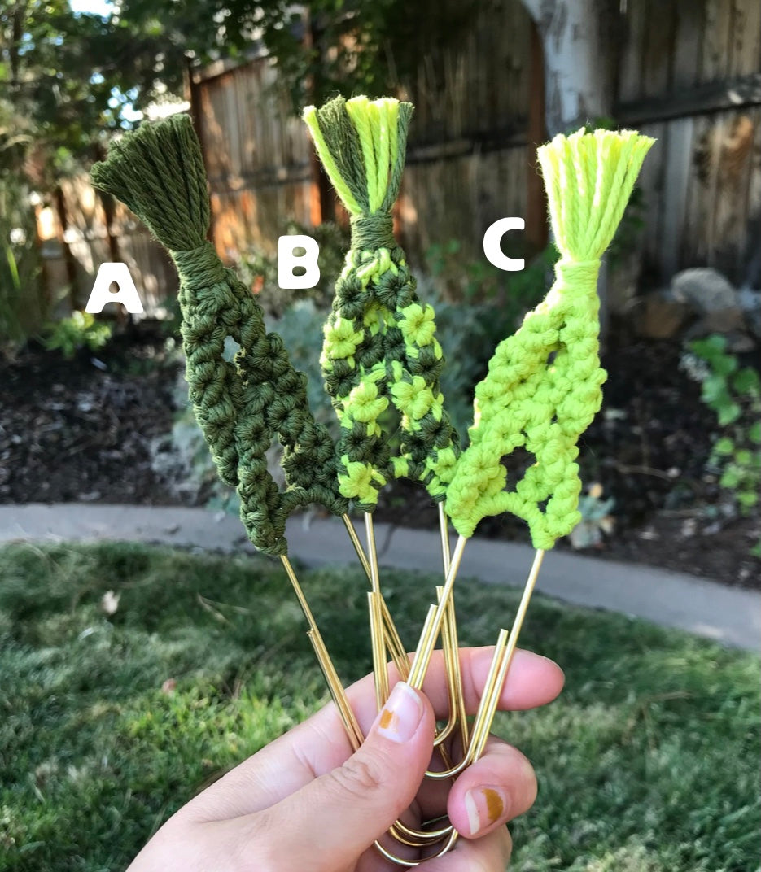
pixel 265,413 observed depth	22 centimeters
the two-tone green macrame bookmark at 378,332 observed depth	23 centimeters
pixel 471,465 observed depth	22 centimeters
